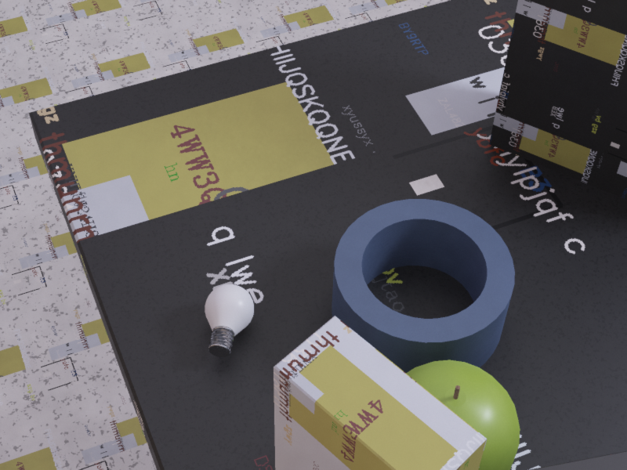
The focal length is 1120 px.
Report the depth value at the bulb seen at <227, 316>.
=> 683 millimeters
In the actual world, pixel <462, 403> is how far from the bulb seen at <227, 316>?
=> 163 millimeters
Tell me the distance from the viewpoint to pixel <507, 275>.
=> 677 millimeters
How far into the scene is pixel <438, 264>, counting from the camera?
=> 735 millimeters
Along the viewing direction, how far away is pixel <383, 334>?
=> 652 millimeters
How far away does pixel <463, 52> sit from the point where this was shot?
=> 873 millimeters
